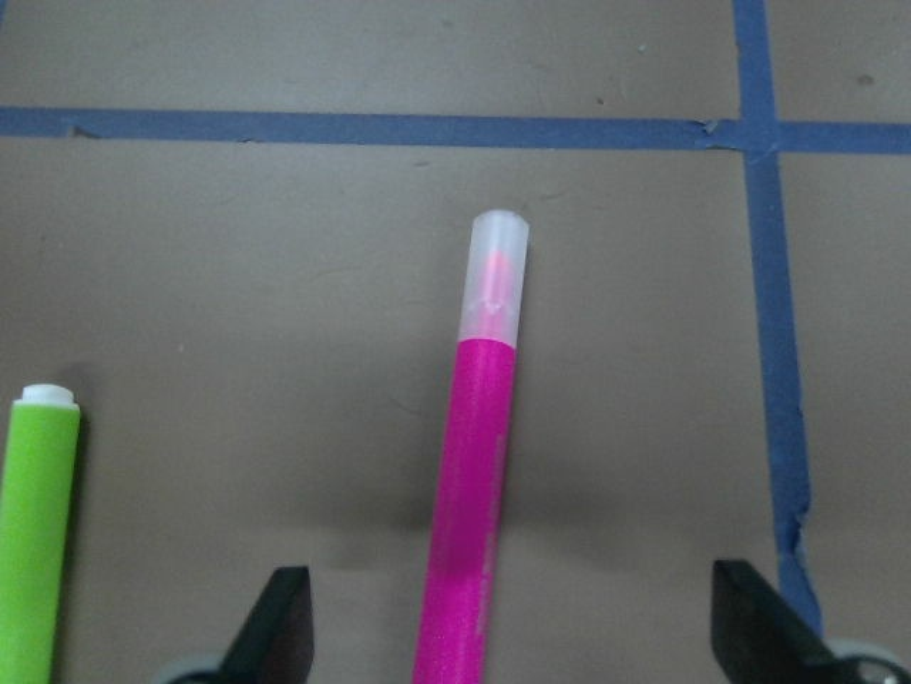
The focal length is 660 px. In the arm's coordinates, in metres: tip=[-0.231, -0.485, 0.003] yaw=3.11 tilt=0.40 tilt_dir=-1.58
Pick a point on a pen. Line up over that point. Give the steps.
Pen: at (470, 490)
Going straight down, the gripper lands at: (506, 579)
Offset right in the picture ≈ -0.008 m
Offset up in the picture ≈ 0.021 m
Picture right, in the arm's axes = (cos(yaw), sin(yaw)) = (cos(3.11), sin(3.11)) = (-1.000, 0.032)
Picture up, in the arm's axes = (-sin(yaw), cos(yaw)) = (-0.032, -1.000)
Move = offset right × picture right + offset up × picture up = -0.008 × (-1.000, 0.032) + 0.021 × (-0.032, -1.000) = (0.007, -0.021) m
Target = tip + move = (-0.231, -0.485) + (0.007, -0.021) = (-0.224, -0.506) m
Distance to move = √(0.007² + (-0.021)²) = 0.022 m
Lined up before the move (within 0.02 m)? 0.022 ≥ 0.02, so no
